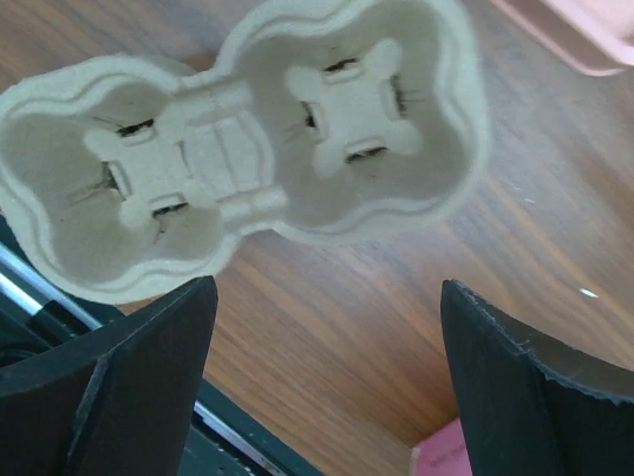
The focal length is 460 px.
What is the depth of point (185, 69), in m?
0.194
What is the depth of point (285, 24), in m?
0.175
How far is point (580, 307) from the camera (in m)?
0.286
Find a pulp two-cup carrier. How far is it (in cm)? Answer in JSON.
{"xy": [261, 154], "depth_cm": 19.1}
